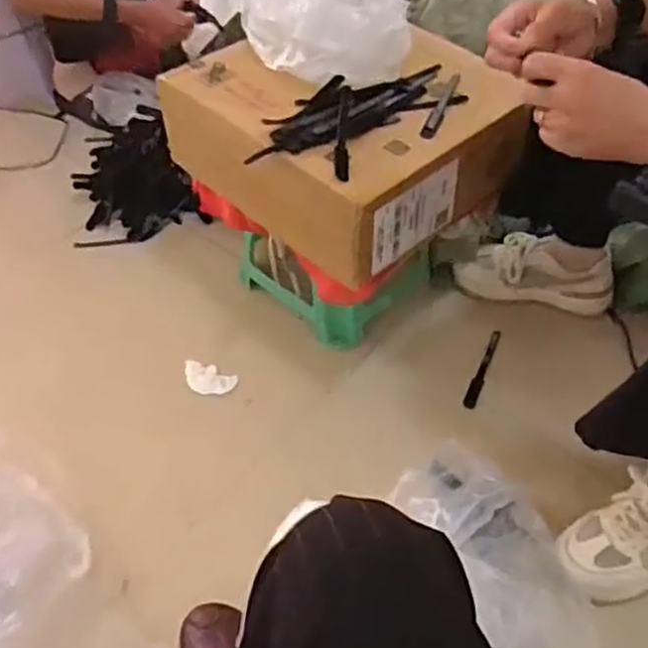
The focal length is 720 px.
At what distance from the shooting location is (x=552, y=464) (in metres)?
0.946

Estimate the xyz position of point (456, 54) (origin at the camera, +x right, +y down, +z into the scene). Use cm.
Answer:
(19.6, -39.8, 104.7)

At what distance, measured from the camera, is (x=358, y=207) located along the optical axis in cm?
80.4

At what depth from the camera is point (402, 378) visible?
1090mm

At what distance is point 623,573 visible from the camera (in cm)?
81.2

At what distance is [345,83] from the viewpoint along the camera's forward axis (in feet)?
3.074

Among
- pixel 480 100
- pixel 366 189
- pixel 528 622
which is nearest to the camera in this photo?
pixel 528 622

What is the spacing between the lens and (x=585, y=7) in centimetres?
69.0

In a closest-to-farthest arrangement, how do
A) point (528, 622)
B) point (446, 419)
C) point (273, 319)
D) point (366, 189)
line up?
1. point (528, 622)
2. point (366, 189)
3. point (446, 419)
4. point (273, 319)

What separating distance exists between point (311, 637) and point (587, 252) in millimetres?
843

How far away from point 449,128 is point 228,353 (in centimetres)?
48.4

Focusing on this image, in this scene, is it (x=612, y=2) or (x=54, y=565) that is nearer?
(x=612, y=2)

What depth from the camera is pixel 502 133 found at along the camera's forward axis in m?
0.993

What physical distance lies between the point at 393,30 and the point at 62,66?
970 mm

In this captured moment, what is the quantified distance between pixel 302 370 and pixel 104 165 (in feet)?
1.880

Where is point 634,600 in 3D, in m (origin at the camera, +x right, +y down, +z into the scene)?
(0.355, 0.316, 0.819)

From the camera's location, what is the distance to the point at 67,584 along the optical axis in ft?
2.840

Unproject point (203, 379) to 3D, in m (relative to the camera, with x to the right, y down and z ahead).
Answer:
(-0.179, 0.083, 1.087)

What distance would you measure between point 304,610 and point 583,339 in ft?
2.638

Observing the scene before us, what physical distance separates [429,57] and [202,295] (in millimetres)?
520

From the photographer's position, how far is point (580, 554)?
83.5cm

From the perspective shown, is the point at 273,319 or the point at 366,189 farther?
the point at 273,319

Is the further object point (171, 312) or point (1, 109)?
point (1, 109)
